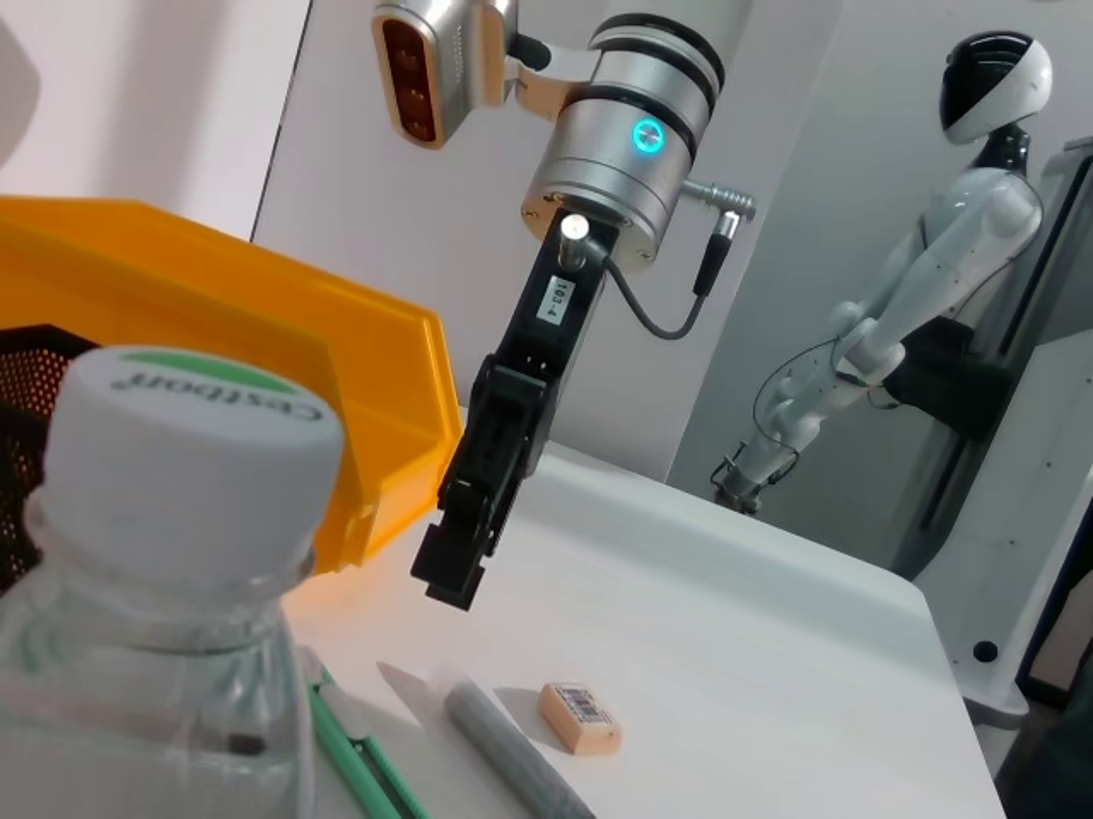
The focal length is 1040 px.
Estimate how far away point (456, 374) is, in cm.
88.7
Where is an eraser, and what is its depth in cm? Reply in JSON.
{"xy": [579, 719], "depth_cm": 41.4}
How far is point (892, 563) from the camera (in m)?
2.113
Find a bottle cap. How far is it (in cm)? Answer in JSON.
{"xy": [193, 444], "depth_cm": 10.9}
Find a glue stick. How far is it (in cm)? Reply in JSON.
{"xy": [514, 770], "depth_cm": 37.5}
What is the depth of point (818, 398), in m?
1.917
